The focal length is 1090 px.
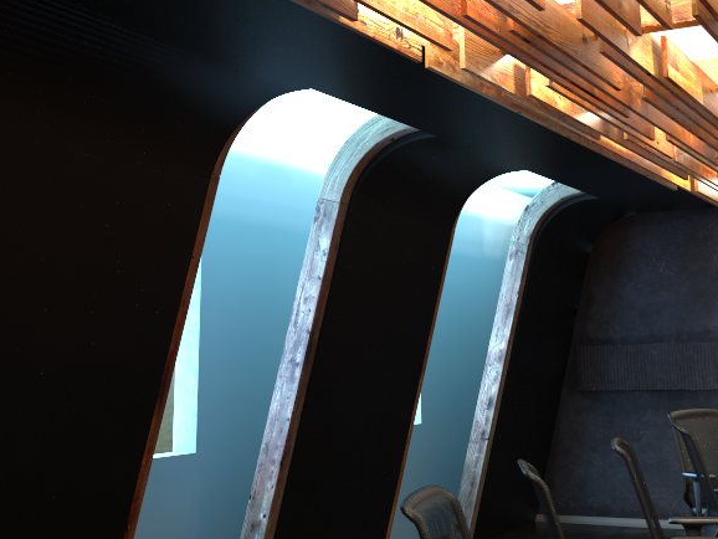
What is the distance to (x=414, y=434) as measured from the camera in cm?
1043

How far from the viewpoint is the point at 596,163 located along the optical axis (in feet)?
26.3

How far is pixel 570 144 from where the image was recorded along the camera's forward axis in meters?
7.28

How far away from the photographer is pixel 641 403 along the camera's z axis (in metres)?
11.1

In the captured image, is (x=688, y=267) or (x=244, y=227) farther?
(x=688, y=267)

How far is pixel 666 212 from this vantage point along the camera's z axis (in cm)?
1103

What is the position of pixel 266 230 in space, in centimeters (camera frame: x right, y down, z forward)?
(-71, -31, 851)

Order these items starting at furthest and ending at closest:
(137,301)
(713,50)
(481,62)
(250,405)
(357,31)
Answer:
(250,405), (713,50), (137,301), (481,62), (357,31)

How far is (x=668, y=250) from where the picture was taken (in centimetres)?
1100

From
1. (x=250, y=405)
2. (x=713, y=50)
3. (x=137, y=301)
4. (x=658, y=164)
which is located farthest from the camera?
(x=250, y=405)

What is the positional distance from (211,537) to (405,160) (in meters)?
2.87

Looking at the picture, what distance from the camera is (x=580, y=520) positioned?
11.3 metres

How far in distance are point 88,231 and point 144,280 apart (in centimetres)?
51

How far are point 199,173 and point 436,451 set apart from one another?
563 centimetres

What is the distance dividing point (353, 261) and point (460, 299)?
4.18 metres

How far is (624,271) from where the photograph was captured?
36.8 feet

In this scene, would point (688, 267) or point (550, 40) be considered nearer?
point (550, 40)

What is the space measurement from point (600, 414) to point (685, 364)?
3.36 feet

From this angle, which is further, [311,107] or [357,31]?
[311,107]

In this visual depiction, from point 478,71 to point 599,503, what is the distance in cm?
732

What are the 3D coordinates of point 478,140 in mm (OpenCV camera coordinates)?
(790, -842, 7126)

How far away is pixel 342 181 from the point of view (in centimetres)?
719

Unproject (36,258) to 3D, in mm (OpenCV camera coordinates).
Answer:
(-1460, -59, 5111)
